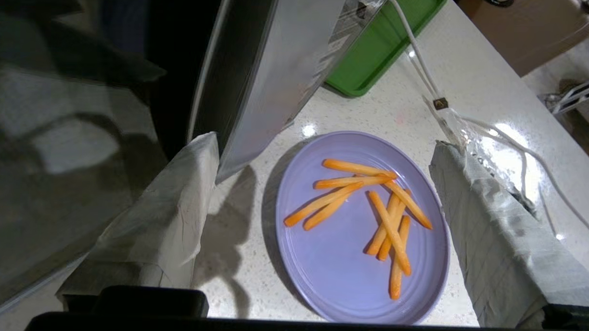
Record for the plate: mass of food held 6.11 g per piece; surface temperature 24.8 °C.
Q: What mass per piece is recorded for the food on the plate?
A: The recorded mass is 6.11 g per piece.
Q: Let me know the depth of the plate at 346,245. Round it.
A: 11 inches or so.
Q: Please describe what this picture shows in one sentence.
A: The picture shows a purple plate holding several orange, fry-like sticks on a pale speckled counter, viewed from above between two gripper fingers wrapped in greyish material, with a metallic appliance, a green tray-like object and a white cable nearby.
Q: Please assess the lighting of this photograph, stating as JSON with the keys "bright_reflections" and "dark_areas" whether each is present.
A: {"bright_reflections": true, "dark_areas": true}
